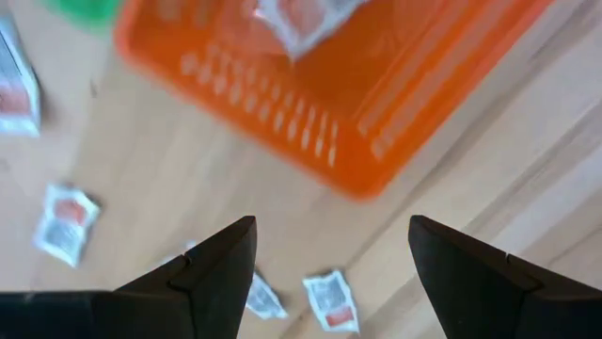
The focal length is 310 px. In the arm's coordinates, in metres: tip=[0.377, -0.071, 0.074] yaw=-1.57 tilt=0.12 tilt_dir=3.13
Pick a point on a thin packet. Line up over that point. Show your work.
Thin packet: pixel (71, 211)
Spot straight below the gripper: (321, 148)
Gap right in the picture ≈ -0.164 m
Gap up in the picture ≈ -0.046 m
Picture right, in the arm's axes = (cos(yaw), sin(yaw)) = (cos(-1.57), sin(-1.57)) = (0.001, -1.000)
Picture up, in the arm's axes = (-sin(yaw), cos(yaw)) = (1.000, 0.001)
Move = gap right × picture right + gap up × picture up = -0.164 × (0.001, -1.000) + (-0.046) × (1.000, 0.001) = (-0.046, 0.164) m
Target = tip + move = (0.377, -0.071) + (-0.046, 0.164) = (0.331, 0.093) m
Distance to move = √((-0.046)² + 0.164²) = 0.170 m
Lined up before the move (within 0.02 m)? 0.170 ≥ 0.02, so no
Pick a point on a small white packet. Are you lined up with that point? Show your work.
Small white packet: pixel (329, 291)
Spot straight below the gripper: (321, 148)
Gap right in the picture ≈ 0.008 m
Gap up in the picture ≈ -0.112 m
Picture right, in the arm's axes = (cos(yaw), sin(yaw)) = (cos(-1.57), sin(-1.57)) = (0.001, -1.000)
Picture up, in the arm's axes = (-sin(yaw), cos(yaw)) = (1.000, 0.001)
Move = gap right × picture right + gap up × picture up = 0.008 × (0.001, -1.000) + (-0.112) × (1.000, 0.001) = (-0.112, -0.008) m
Target = tip + move = (0.377, -0.071) + (-0.112, -0.008) = (0.265, -0.079) m
Distance to move = √((-0.112)² + (-0.008)²) = 0.112 m
Lined up (within 0.02 m)? 0.112 ≥ 0.02, so no
